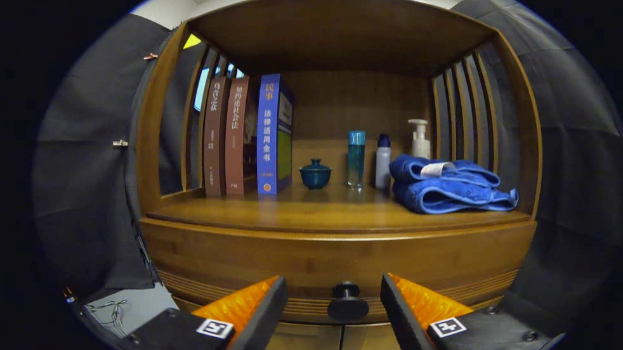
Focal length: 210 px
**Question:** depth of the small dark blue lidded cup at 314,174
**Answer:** 42.0 cm

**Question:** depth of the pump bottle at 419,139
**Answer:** 42.8 cm

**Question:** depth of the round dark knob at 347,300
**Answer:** 14.4 cm

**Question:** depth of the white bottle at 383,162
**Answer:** 43.7 cm

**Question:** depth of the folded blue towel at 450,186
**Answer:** 22.0 cm

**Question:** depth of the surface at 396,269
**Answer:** 17.4 cm

